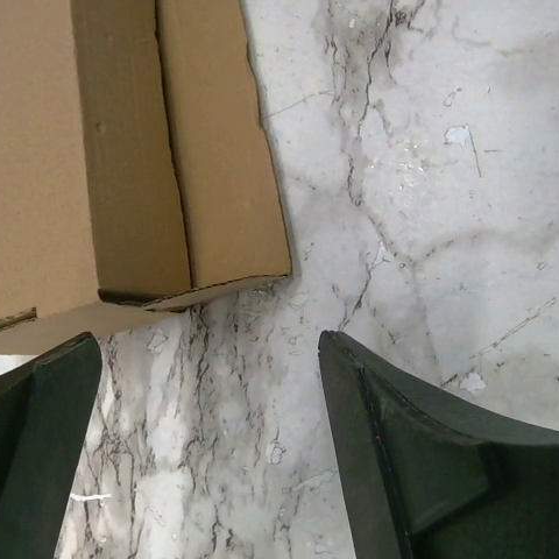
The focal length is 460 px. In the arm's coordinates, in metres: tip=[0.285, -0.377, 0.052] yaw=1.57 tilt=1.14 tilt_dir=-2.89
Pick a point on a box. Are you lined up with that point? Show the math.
Box: at (106, 183)
Going straight down, the gripper lands at: (254, 348)
Error right in the picture ~ -0.034 m
Error up in the picture ~ 0.057 m
Picture right, in the arm's axes = (cos(yaw), sin(yaw)) = (cos(1.57), sin(1.57)) = (0.001, 1.000)
Picture up, in the arm's axes = (-sin(yaw), cos(yaw)) = (-1.000, 0.001)
Move = error right * picture right + error up * picture up = -0.034 * (0.001, 1.000) + 0.057 * (-1.000, 0.001) = (-0.057, -0.034) m
Goal = tip + move = (0.285, -0.377) + (-0.057, -0.034) = (0.228, -0.411) m
Distance to move = sqrt((-0.057)**2 + (-0.034)**2) = 0.066 m
Lined up (within 0.02 m)? 0.066 >= 0.02, so no
